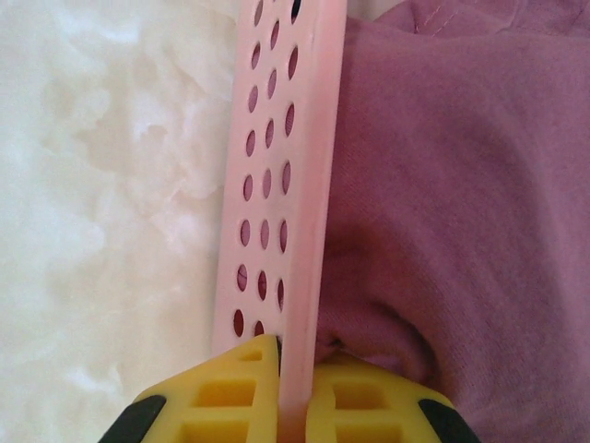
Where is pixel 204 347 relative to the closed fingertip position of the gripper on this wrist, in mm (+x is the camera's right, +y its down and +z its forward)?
(-33, 12, 44)

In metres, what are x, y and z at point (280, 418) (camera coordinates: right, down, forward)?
(-0.001, 0.033, 0.061)

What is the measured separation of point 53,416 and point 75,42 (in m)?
0.119

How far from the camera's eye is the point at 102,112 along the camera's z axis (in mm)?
119

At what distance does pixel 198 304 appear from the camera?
13.6 cm

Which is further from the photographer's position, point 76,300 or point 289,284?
point 76,300

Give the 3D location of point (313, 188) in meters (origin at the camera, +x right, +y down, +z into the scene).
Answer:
(0.004, -0.006, 0.061)

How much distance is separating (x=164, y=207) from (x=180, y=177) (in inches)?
0.48

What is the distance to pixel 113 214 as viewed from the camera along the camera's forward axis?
4.77 inches

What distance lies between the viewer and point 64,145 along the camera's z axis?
11.3 cm

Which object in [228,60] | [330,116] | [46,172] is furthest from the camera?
[228,60]

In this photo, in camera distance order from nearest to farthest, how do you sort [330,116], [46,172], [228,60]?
[330,116] → [46,172] → [228,60]

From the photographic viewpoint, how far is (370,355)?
7.9 centimetres

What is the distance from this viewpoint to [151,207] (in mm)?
127

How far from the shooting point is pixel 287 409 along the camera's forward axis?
0.200ft

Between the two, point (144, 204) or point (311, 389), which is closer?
point (311, 389)

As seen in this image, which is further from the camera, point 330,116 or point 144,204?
point 144,204

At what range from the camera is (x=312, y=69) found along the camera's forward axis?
0.061m

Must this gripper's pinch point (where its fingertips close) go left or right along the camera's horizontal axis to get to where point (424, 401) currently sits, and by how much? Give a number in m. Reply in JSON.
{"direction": "right", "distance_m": 0.023}

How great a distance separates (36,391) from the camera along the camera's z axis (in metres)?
0.111

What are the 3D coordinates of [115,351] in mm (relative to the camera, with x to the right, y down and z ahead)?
(-59, 43, 123)

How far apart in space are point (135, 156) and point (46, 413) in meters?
0.087

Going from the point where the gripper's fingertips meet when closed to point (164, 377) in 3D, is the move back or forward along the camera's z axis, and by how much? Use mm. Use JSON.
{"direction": "forward", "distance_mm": 37}

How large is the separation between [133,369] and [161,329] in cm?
1.6

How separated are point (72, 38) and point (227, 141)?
0.193 ft

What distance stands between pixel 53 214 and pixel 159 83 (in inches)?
2.22

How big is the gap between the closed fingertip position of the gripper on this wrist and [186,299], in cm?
5.6
